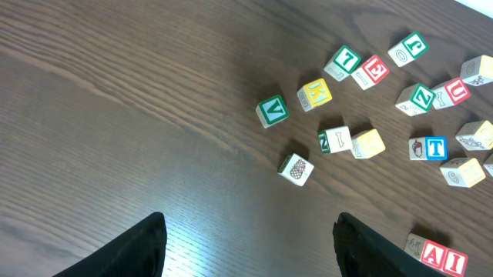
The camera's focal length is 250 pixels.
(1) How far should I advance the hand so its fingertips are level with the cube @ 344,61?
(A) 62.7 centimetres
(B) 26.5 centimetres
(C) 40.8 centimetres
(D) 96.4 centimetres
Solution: (B) 26.5 centimetres
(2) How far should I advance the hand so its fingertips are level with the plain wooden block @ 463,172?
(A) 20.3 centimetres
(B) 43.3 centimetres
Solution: (A) 20.3 centimetres
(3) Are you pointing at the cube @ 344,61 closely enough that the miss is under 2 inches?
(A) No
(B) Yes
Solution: (A) No
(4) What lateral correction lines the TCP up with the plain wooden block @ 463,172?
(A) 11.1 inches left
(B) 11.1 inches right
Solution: (B) 11.1 inches right
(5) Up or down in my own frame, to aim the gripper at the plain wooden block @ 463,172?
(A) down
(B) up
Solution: (A) down
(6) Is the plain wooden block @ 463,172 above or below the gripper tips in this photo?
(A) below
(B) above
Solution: (B) above
